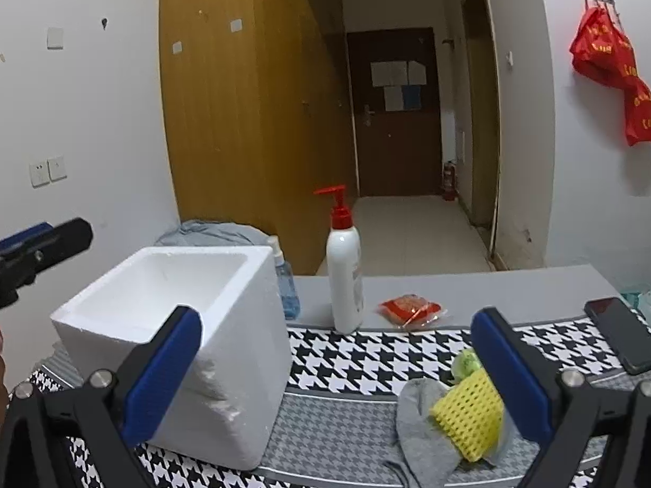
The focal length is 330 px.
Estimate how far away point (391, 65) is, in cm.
351.9
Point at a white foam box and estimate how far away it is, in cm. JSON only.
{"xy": [242, 350], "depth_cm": 23.4}
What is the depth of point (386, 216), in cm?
328.7
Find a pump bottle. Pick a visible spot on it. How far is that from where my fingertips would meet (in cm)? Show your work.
Where the fingertips would meet: at (338, 305), depth: about 12.9 cm
Pump bottle: at (344, 274), depth: about 40.2 cm
Forward = object depth - fingertip depth = 40.2 - 12.9 = 27.3 cm
Right of the fingertips: about 1.0 cm
Down from the fingertips: about 3.7 cm
Distance = sqrt(forward^2 + right^2 + down^2) = sqrt(27.3^2 + 1.0^2 + 3.7^2) = 27.6 cm
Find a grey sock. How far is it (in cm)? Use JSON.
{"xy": [420, 433], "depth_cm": 23.4}
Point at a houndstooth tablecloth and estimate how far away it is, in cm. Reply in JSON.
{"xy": [335, 364], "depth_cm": 37.2}
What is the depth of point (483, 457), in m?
0.206
